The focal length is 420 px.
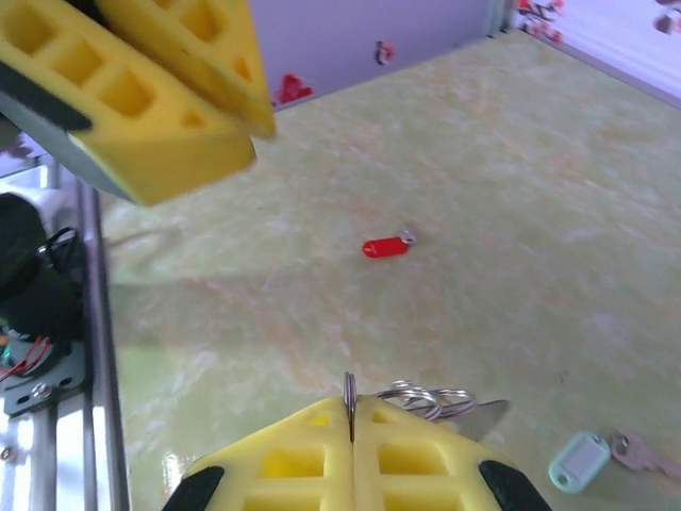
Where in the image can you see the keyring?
(426, 396)

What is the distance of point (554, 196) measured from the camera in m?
0.445

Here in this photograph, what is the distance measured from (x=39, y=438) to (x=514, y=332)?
0.404 m

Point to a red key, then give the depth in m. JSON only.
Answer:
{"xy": [385, 248], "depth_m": 0.417}

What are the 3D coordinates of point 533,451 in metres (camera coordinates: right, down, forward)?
(0.135, 0.139, 0.292)

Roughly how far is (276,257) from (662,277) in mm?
363

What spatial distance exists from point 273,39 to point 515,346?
55.9 centimetres

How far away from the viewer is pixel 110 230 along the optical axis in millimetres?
488

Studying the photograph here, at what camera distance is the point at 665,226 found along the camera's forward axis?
1.324 feet

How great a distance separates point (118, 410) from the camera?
1.141 ft

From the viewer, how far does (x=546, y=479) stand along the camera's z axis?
0.919 ft

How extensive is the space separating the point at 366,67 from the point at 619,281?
1.792 feet

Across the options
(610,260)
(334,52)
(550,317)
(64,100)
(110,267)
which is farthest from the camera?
(334,52)

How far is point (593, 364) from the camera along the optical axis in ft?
1.069

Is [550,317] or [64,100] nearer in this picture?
[64,100]

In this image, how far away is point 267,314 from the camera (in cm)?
39.0

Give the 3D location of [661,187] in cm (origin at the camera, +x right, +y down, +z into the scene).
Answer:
(33.8, -7.3, 43.6)

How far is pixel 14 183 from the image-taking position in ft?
1.888

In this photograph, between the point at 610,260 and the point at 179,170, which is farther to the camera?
the point at 610,260
